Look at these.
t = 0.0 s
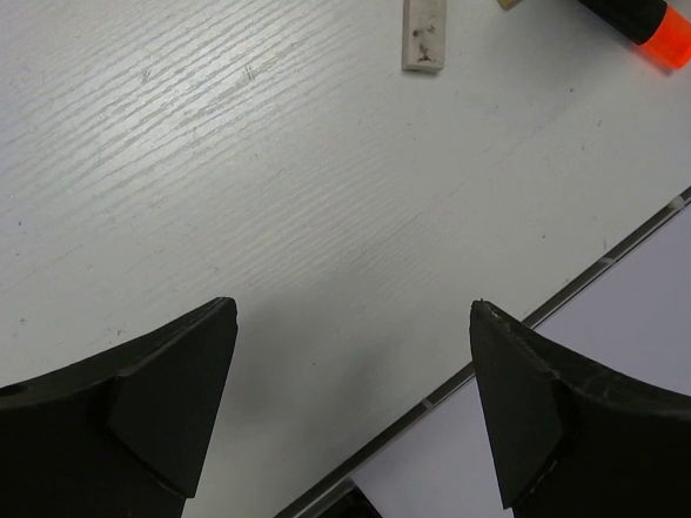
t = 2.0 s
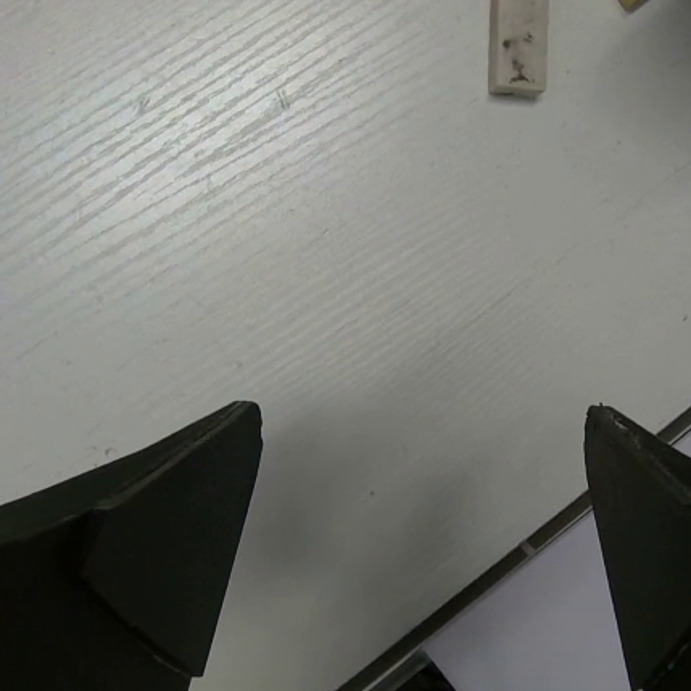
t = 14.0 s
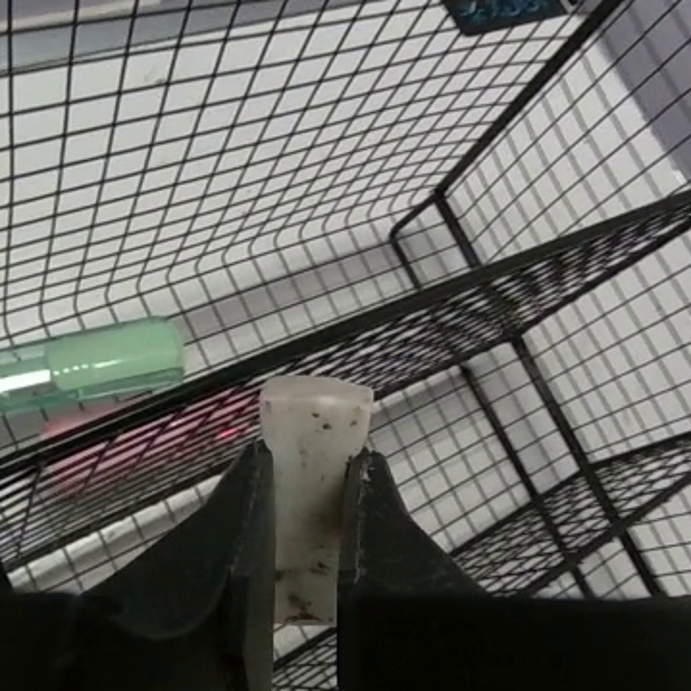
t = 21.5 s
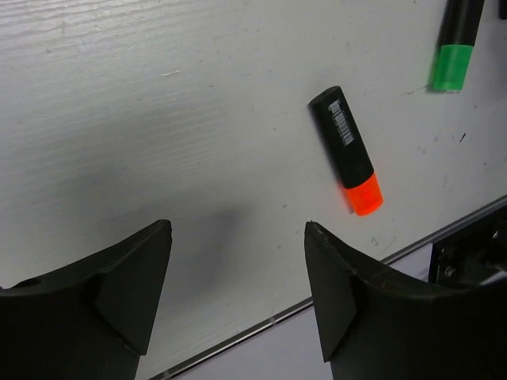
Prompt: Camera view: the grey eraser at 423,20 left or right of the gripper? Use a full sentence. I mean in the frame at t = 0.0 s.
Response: The grey eraser at 423,20 is positioned to the gripper's right.

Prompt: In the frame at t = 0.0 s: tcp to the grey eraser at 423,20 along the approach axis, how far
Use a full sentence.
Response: Looking down the gripper's axis, the fingertips are behind the grey eraser at 423,20 by 0.165 meters.

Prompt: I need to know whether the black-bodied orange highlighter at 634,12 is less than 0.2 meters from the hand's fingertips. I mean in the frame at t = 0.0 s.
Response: no

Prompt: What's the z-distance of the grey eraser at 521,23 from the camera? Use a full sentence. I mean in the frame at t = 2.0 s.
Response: Relative to the camera, the grey eraser at 521,23 sits at a depth of 0.241 meters.

